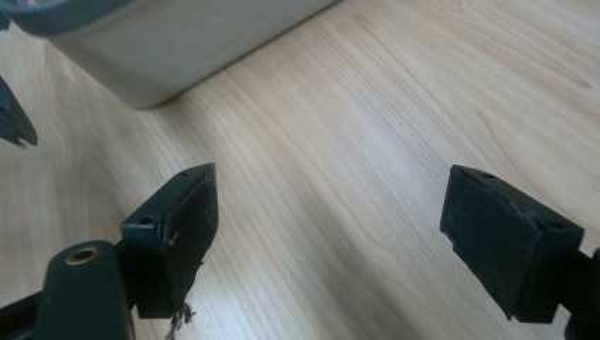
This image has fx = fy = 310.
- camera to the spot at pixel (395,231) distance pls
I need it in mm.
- About 159 mm.
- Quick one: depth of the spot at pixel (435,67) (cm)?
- Depth: 20.1 cm.
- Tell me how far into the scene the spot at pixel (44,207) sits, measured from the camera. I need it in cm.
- Maybe 20.2 cm.
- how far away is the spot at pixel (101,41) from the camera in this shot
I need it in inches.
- The spot at pixel (101,41) sits about 6.6 in away.
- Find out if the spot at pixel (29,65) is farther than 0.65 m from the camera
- Nope
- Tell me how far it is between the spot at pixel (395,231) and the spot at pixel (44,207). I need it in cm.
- Approximately 22.2 cm.
